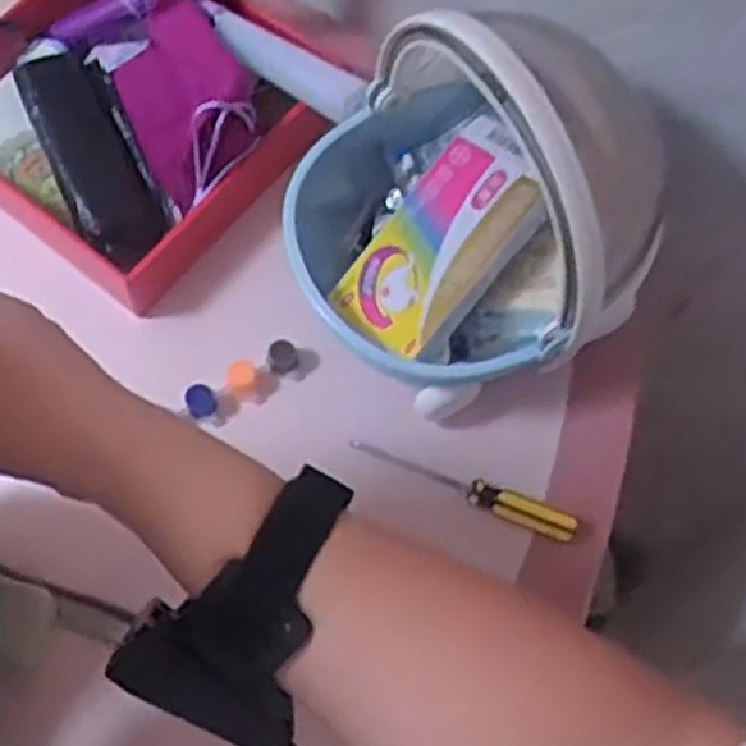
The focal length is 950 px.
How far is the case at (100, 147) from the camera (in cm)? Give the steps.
Edges: (29, 54), (126, 272)
Physical span across the line of sight ~ 15.9 cm
Span in pixels = sqrt((126 - 29)**2 + (272 - 54)**2) = 239 px
Depth = focal length * physical span / span in pixels = 950 * 15.9 / 239 = 63.2 cm
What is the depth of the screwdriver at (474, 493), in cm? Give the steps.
Edges: (353, 443), (579, 532)
Physical span across the line of sight ~ 14.4 cm
Span in pixels = sqrt((579 - 353)**2 + (532 - 443)**2) = 243 px
Depth = focal length * physical span / span in pixels = 950 * 14.4 / 243 = 56.3 cm
